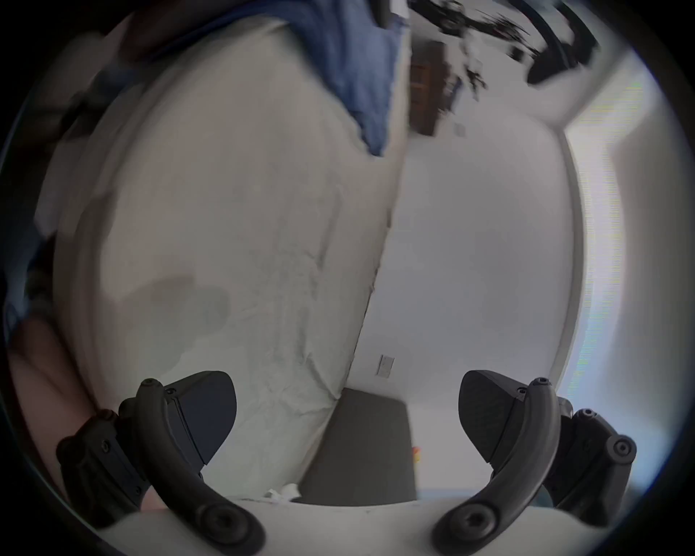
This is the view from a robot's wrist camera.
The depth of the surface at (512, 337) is 126.9 centimetres.
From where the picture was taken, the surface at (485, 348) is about 131.6 centimetres away.
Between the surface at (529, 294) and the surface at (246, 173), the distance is 193.7 centimetres.
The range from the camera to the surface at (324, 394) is 64.1 centimetres.
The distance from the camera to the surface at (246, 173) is 13.0 centimetres.
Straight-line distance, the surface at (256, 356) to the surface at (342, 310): 41.4 centimetres.
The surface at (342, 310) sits 61.1 centimetres from the camera.
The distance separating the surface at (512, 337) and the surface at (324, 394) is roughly 154.9 centimetres.
